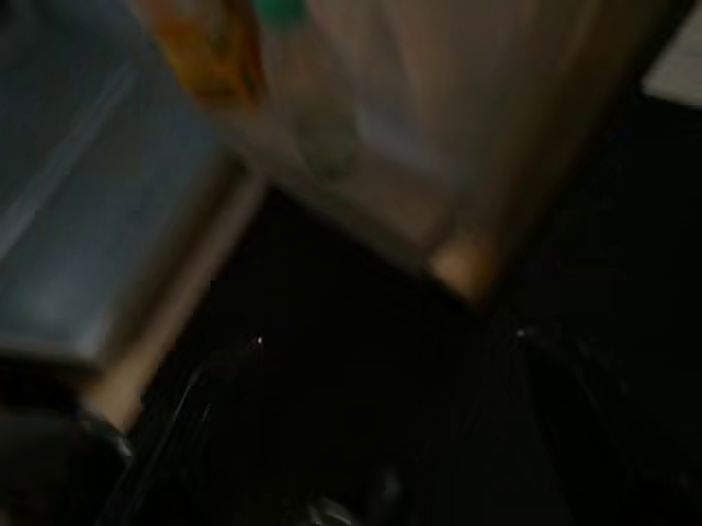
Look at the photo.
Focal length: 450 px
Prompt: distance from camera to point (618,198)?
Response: 11.5 in

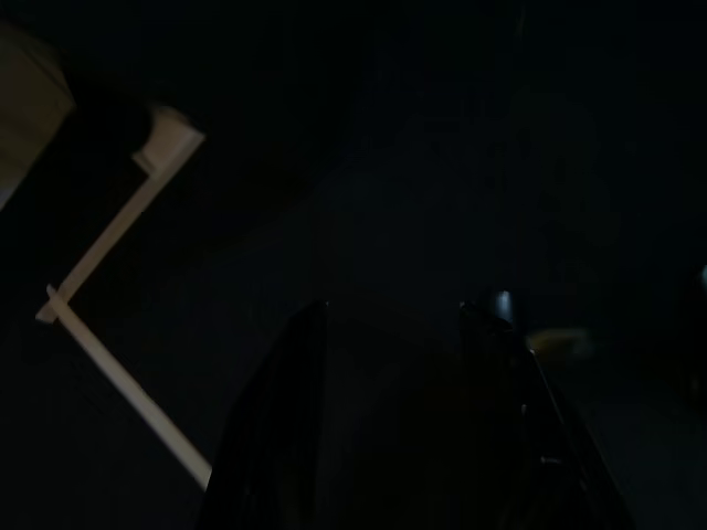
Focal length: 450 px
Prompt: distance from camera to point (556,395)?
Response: 2.6 in

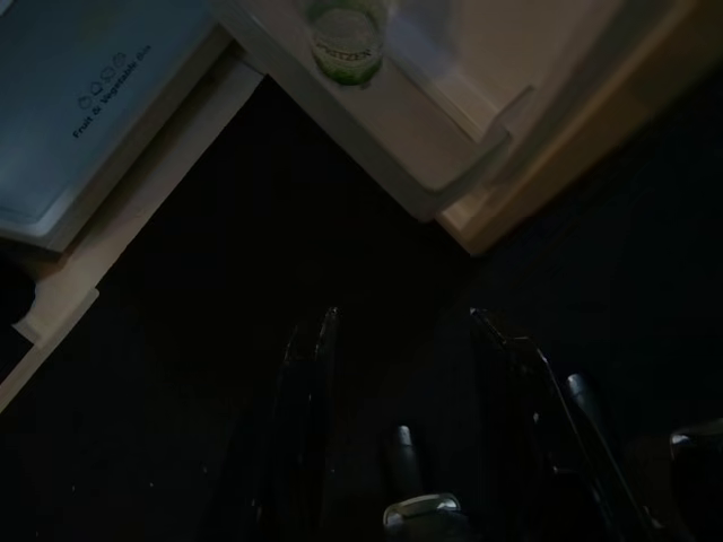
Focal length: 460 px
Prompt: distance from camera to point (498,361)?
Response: 3.2 in

